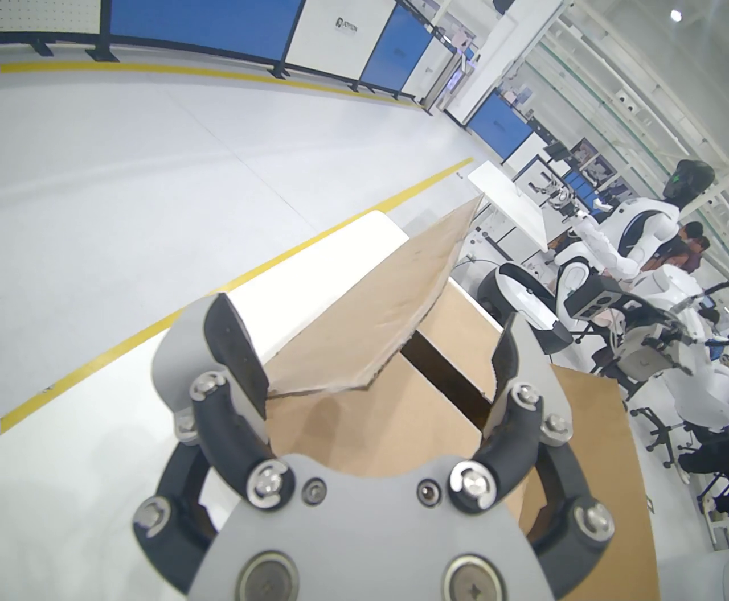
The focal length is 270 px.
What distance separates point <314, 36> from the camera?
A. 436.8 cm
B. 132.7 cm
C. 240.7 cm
C
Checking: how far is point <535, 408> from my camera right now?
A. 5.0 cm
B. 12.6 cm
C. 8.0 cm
C
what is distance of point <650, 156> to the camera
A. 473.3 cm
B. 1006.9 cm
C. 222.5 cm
A
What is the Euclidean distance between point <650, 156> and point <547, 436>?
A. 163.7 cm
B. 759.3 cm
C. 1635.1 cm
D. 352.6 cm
B
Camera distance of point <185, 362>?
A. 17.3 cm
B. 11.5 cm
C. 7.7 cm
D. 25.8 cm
C
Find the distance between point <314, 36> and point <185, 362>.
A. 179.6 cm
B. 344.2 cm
B
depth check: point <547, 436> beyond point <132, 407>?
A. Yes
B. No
B
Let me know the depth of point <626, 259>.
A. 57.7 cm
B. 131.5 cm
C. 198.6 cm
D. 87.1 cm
B
